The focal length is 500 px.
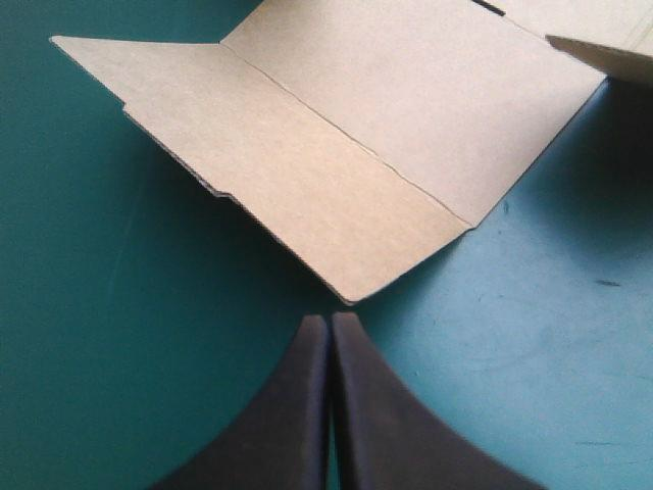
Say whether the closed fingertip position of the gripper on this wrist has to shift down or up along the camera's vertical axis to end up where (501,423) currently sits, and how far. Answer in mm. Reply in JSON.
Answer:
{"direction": "down", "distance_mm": 51}

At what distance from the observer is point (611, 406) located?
203mm

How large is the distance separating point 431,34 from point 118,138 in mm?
186

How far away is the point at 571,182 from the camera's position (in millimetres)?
239

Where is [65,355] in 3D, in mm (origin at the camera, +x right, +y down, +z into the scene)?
(-124, 66, 247)

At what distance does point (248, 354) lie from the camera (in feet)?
0.76

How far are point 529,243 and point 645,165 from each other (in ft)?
0.21

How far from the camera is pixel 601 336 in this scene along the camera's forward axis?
0.698ft

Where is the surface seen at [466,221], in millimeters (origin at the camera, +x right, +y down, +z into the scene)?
(68, 1, 239)

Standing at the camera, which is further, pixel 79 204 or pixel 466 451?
pixel 79 204

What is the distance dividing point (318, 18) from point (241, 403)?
0.711 ft

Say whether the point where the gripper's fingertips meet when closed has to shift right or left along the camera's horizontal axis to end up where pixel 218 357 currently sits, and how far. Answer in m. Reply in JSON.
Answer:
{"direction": "left", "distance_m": 0.049}

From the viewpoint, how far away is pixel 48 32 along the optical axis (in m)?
0.33

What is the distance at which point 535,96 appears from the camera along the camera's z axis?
0.844ft

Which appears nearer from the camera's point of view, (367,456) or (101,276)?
(367,456)

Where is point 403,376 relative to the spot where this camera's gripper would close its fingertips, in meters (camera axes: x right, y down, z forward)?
(0.034, 0.036, 0.099)

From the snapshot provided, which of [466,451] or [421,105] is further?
[421,105]

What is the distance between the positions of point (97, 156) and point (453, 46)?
20.8 cm

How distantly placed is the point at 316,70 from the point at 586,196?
0.504 feet

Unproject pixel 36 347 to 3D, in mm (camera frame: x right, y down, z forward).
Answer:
(-140, 63, 251)

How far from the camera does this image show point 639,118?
0.801 ft

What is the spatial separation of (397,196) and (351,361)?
0.15 meters

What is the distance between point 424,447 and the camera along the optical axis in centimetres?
6.6

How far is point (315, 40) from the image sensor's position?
29.4 centimetres

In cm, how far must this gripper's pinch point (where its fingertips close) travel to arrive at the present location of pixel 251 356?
12.2
